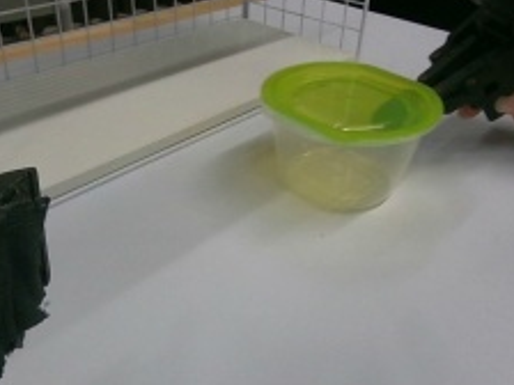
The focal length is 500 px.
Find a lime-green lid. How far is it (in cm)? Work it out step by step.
Location: (352, 101)
Opposite edges: (265, 103), (441, 103)
Span in the image = 441 - 265 = 176 px
Physical span ~ 10.5 cm
Depth = focal length * physical span / span in the image = 500 * 10.5 / 176 = 29.8 cm
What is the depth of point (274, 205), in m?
0.31
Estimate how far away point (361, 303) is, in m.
0.24
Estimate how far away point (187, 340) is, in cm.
21.9
